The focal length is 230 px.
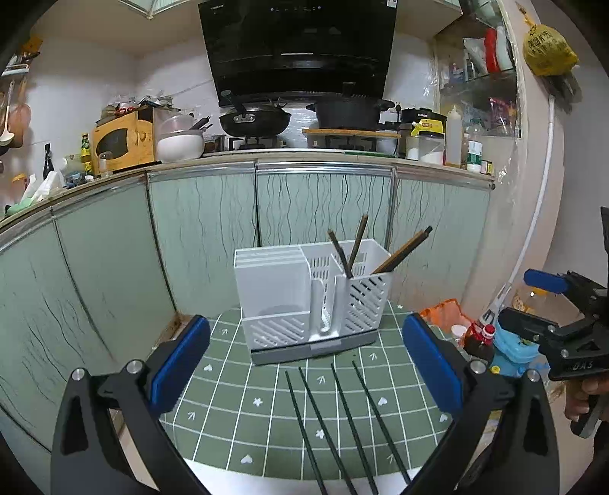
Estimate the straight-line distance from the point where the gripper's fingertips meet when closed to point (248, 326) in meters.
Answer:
0.231

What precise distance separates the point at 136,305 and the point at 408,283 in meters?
1.049

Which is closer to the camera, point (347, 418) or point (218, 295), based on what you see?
point (347, 418)

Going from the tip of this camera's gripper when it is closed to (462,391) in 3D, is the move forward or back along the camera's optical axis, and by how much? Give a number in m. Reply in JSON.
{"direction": "back", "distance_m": 0.077}

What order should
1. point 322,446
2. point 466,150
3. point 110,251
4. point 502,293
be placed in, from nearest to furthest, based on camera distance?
point 322,446 < point 110,251 < point 502,293 < point 466,150

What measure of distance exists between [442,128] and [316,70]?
66.1cm

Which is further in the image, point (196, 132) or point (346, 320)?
point (196, 132)

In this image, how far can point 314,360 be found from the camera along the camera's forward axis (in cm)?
38.5

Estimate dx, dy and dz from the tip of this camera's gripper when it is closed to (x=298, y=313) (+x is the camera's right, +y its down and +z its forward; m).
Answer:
(-0.009, 0.055, 0.212)

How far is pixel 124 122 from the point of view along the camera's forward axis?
748mm

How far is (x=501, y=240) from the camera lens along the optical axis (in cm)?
65.3

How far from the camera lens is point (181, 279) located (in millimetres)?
904

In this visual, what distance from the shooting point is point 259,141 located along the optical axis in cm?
102.4

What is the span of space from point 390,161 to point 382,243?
28.7 centimetres

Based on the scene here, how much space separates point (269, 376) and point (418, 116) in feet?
3.714

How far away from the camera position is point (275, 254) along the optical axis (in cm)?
35.3

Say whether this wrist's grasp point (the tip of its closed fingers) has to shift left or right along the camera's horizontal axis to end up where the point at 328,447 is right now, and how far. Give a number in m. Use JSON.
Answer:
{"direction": "right", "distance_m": 0.032}

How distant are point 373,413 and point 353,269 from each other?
0.256 metres

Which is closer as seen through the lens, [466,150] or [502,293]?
[502,293]

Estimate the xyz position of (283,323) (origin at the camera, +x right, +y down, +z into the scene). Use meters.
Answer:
(-0.033, 0.106, 0.345)

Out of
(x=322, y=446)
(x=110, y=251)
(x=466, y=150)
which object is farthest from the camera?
(x=466, y=150)

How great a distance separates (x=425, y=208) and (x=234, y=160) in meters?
0.664

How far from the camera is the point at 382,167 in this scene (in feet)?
2.259

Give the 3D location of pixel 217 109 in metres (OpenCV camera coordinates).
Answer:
(-0.503, -0.828, 1.101)

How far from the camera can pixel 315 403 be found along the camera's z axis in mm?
304

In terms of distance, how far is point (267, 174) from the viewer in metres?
0.719

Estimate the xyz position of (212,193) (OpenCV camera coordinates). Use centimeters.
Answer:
(-31.9, -20.6, 74.7)
